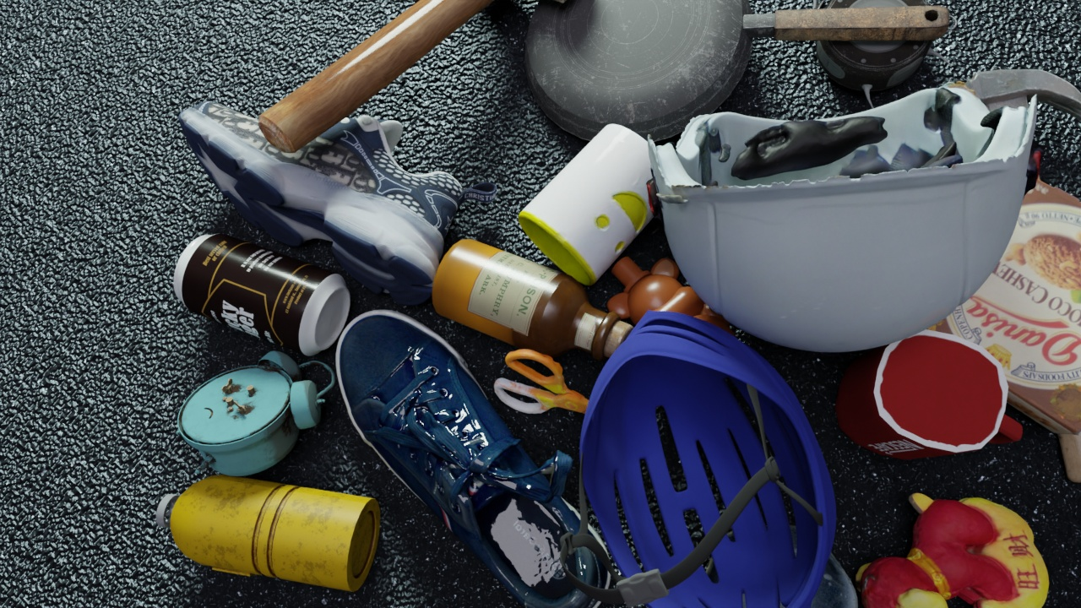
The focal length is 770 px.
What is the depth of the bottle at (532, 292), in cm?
60.9
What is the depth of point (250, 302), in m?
0.609
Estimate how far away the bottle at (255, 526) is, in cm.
59.9
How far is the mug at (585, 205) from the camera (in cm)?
62.8
